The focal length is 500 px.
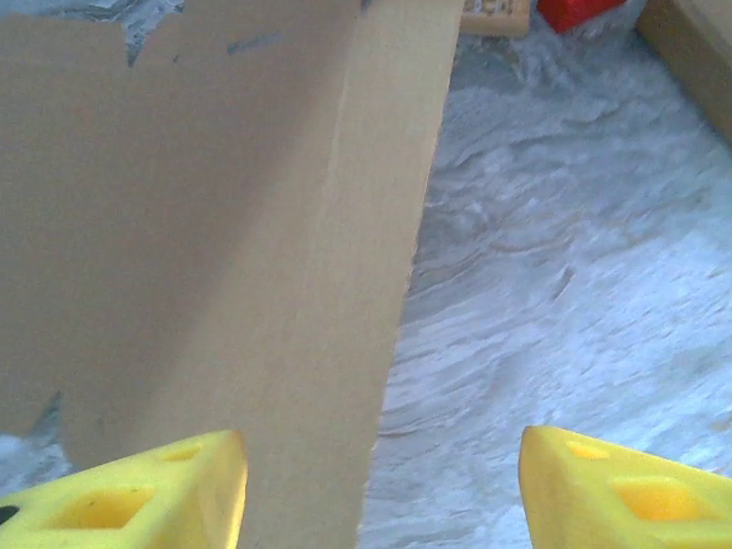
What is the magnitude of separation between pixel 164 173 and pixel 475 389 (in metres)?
0.25

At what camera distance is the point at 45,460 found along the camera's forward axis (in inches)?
11.93

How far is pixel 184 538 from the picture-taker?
6.8cm

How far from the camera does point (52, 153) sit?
358 millimetres

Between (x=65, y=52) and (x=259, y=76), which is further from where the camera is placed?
(x=65, y=52)

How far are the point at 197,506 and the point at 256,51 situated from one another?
1.138 ft

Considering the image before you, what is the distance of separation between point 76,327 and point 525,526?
29.6 cm

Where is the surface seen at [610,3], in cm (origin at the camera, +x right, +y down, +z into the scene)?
(17.4, -19.3, 34.7)

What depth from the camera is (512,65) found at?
35.0 centimetres

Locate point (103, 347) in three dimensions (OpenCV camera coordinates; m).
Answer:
(-0.165, 0.046, 0.315)

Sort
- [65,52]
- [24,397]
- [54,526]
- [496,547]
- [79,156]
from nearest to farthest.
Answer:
[54,526]
[496,547]
[24,397]
[79,156]
[65,52]

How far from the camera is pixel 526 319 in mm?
301

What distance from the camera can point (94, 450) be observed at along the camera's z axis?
0.30 meters

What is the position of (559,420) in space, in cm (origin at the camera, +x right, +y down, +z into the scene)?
(11.1, 8.3, 28.4)

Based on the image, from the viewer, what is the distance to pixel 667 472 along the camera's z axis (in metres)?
0.07

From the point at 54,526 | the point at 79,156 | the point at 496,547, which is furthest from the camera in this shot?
the point at 79,156

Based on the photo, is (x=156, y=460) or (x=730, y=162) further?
(x=730, y=162)

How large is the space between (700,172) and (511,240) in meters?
0.13

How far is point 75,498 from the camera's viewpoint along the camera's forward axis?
6.8cm

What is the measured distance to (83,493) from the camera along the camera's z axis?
70mm

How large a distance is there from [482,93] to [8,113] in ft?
1.15

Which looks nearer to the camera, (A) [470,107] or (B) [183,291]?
(B) [183,291]

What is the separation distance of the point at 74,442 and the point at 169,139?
0.677 ft
